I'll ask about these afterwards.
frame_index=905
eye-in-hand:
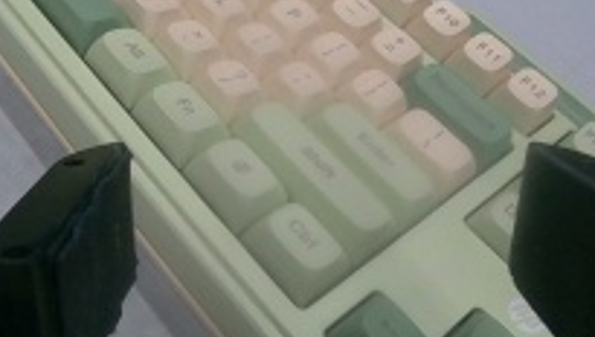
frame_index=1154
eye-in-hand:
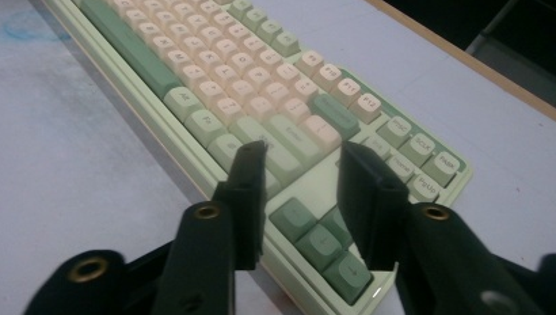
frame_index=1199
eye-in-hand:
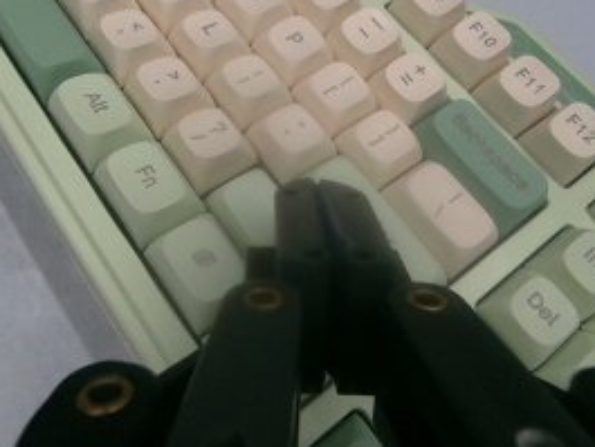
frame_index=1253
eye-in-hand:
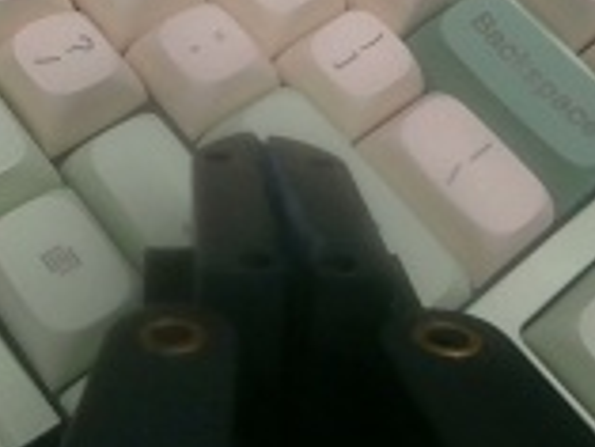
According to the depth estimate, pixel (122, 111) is 4.5 in from the camera.
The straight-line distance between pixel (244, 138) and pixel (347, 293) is 1.7 in.
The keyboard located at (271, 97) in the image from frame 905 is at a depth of 7.2 in.
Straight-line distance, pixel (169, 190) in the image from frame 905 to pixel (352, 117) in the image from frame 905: 2.2 in.
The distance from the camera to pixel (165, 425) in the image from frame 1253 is 2.4 in.
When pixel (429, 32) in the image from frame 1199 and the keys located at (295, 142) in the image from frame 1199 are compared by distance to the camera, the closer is the keys located at (295, 142) in the image from frame 1199.
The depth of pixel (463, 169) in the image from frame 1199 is 4.9 in.
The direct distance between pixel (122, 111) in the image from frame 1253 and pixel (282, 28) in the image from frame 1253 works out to 1.2 in.
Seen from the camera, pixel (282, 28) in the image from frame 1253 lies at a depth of 5.0 in.
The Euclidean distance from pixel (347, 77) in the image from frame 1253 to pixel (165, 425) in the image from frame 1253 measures 3.0 in.
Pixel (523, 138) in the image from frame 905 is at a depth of 8.1 in.
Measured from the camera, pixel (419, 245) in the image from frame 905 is 6.6 in away.
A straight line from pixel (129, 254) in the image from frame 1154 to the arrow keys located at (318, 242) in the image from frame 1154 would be 3.7 in long.
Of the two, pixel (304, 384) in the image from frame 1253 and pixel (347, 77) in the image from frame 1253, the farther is pixel (347, 77) in the image from frame 1253.
